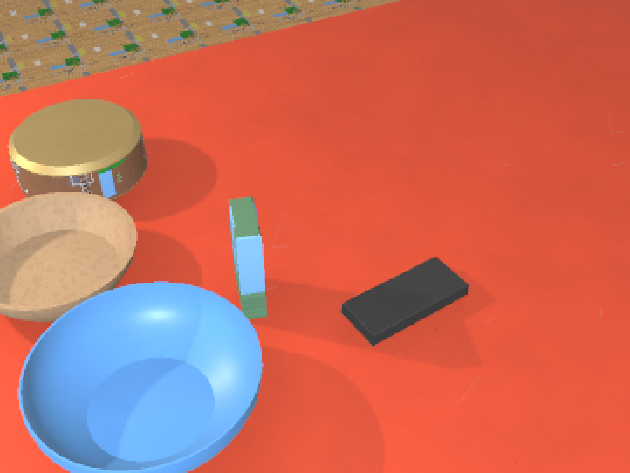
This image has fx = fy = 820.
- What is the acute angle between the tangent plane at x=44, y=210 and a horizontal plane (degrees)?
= 65
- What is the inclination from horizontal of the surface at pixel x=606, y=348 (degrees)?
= 0
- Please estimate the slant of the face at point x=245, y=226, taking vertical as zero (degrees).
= 89
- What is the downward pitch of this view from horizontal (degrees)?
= 42
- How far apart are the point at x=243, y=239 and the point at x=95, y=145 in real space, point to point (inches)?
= 6.3
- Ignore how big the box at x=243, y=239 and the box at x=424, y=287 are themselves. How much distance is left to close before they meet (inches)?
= 1.6
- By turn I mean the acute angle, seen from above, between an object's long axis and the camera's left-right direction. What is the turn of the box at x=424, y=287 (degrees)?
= 34
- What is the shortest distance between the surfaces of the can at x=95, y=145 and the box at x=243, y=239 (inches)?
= 4.3
